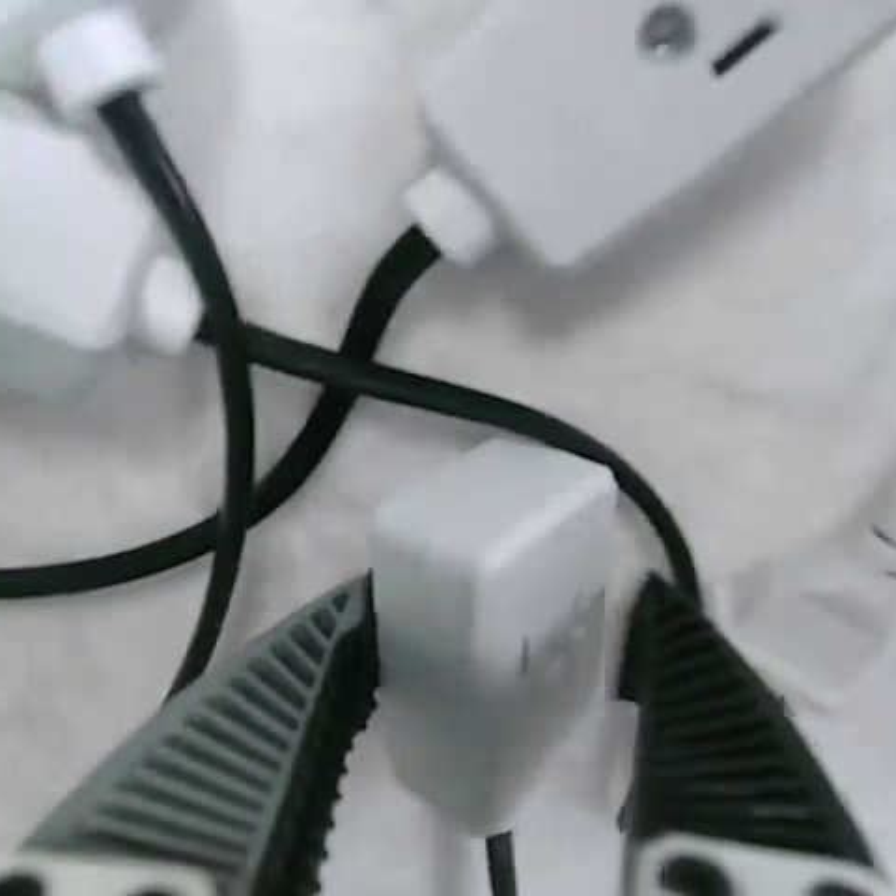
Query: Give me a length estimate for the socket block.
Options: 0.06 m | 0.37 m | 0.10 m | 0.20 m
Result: 0.06 m
